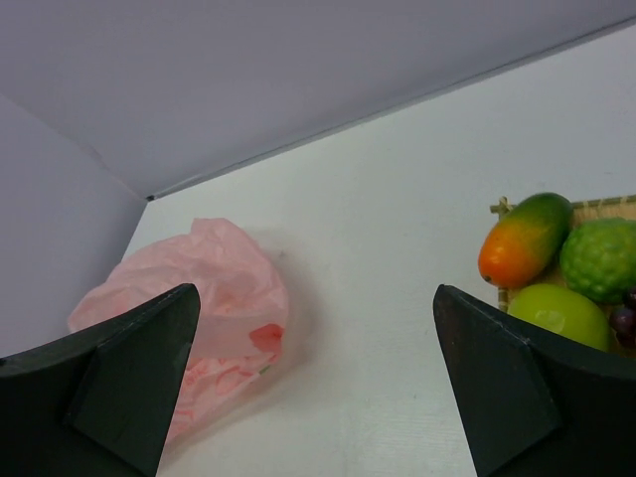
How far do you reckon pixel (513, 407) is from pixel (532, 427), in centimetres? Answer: About 0.8 cm
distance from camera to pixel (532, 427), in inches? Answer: About 3.1 in
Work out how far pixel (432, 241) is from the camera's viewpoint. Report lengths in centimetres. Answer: About 48.0 cm
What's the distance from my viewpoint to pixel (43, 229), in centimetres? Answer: About 83.1 cm
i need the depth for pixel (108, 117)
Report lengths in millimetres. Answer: About 843 mm
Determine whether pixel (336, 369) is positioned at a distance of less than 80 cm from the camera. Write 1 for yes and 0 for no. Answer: 1
